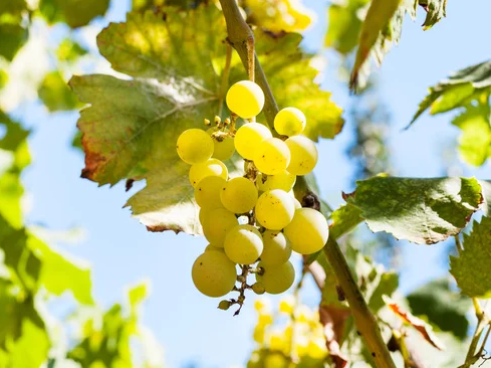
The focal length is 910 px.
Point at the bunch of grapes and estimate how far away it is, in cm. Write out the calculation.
Position in the image: (251, 197)
Opposite edges: (241, 306), (249, 80)
Size in the image = sqrt((249 - 241)^2 + (306 - 80)^2) = 226 px
Actual size ≈ 8.4 cm
Distance = focal length * actual size / size in the image = 910 * 8.4 / 226 = 33.8 cm
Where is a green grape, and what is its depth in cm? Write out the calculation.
Position in the image: (214, 273)
Opposite edges: (202, 254), (225, 294)
Size in the image = sqrt((225 - 202)^2 + (294 - 254)^2) = 46 px
Actual size ≈ 1.6 cm
Distance = focal length * actual size / size in the image = 910 * 1.6 / 46 = 31.7 cm
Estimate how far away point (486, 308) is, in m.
0.397
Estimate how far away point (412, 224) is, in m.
0.349
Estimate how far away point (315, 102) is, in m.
0.439
